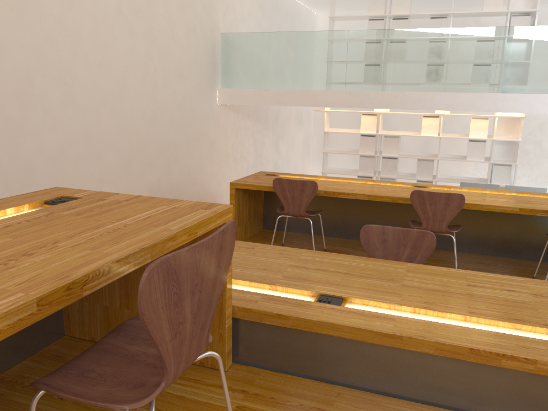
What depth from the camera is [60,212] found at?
151 centimetres

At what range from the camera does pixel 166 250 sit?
4.24ft

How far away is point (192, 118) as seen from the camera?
6.43 metres

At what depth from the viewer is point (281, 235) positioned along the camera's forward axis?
489cm

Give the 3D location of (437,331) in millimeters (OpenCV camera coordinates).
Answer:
(539, 415, 1617)

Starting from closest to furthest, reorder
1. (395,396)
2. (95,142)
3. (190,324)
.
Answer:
(190,324) < (395,396) < (95,142)

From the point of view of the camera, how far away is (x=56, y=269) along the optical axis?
3.35ft

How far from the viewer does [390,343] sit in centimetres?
160

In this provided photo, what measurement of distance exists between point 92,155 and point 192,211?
137 inches

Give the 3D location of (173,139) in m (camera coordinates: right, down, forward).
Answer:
(-1.24, -0.82, 6.03)

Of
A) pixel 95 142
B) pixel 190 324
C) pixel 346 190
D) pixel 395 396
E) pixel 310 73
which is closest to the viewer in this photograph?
pixel 190 324

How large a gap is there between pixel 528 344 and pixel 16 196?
179 centimetres

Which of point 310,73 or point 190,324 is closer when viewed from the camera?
point 190,324

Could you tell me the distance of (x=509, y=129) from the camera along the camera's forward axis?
721cm

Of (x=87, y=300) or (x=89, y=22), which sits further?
(x=89, y=22)

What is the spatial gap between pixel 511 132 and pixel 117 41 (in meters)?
5.60

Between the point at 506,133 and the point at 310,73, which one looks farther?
the point at 506,133

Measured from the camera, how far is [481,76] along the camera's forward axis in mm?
5949

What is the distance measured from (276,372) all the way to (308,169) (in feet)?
34.4

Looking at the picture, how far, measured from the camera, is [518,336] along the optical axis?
160 cm

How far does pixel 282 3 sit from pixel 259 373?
867cm

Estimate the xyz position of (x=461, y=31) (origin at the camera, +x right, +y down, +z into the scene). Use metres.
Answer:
(2.26, -2.11, 5.93)

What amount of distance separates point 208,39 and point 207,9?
38 centimetres
